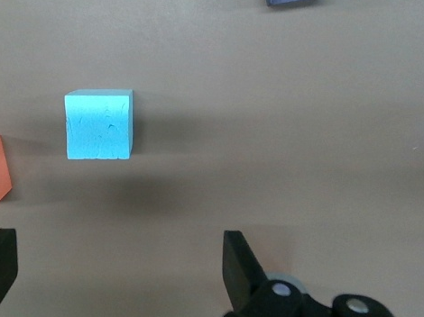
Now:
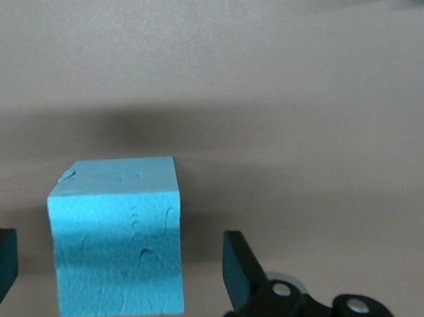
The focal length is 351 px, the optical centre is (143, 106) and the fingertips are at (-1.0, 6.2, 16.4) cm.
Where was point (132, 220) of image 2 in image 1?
[105, 109]
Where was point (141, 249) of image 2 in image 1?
[109, 124]
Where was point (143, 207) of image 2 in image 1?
[111, 102]
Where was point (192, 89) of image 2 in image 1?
[145, 51]
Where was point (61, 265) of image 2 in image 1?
[69, 130]
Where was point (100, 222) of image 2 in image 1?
[89, 109]
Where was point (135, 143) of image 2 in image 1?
[112, 80]
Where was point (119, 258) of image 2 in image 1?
[98, 128]
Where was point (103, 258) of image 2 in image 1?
[90, 127]
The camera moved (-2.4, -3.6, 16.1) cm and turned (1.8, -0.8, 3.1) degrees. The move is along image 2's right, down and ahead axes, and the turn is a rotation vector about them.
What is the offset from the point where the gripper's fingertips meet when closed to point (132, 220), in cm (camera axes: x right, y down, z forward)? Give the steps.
In image 1: (105, 109)
Lens distortion: small
Corrected for the turn = (105, 109) rotated by (-1.8, 0.8, -3.1) degrees = (110, 122)
Shift in y = 122 - 220 = -98 px
Pixels from centre = 122 - 106 = 16 px
Depth = (focal length · move down - pixels from centre · move ahead) / shift = (351 · (-3.6) - 16 · 16.1) / (-98) = (-1263.6 - 257.6) / (-98) = -1521.2 / (-98) = 15.5 cm
Right of the camera = (x - centre x) · depth / focal length = (132 - 143) · 15.5 / 351 = -0.5 cm
Down from the camera = (y - centre y) · depth / focal length = (220 - 106) · 15.5 / 351 = 5.0 cm
Offset = (right, down, depth) - fingertips = (-0.5, 5.0, 15.5) - (-1.0, 6.2, 16.4) = (0.5, -1.2, -0.9) cm
Between the fingers? maybe
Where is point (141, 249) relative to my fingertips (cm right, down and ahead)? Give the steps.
In image 1: (109, 124)
Lens distortion: small
Corrected for the turn = (109, 124) rotated by (-1.8, 0.8, -3.1) degrees = (115, 137)
Shift in y = 137 - 249 = -112 px
Pixels from centre = 137 - 106 = 31 px
Depth = (focal length · move down - pixels from centre · move ahead) / shift = (351 · (-3.6) - 31 · 16.1) / (-112) = (-1263.6 - 499.1) / (-112) = -1762.7 / (-112) = 15.7 cm
Right of the camera = (x - centre x) · depth / focal length = (141 - 143) · 15.7 / 351 = -0.1 cm
Down from the camera = (y - centre y) · depth / focal length = (249 - 106) · 15.7 / 351 = 6.4 cm
Offset = (right, down, depth) - fingertips = (-0.1, 6.4, 15.7) - (-1.0, 6.2, 16.4) = (0.9, 0.2, -0.7) cm
Between the fingers? yes
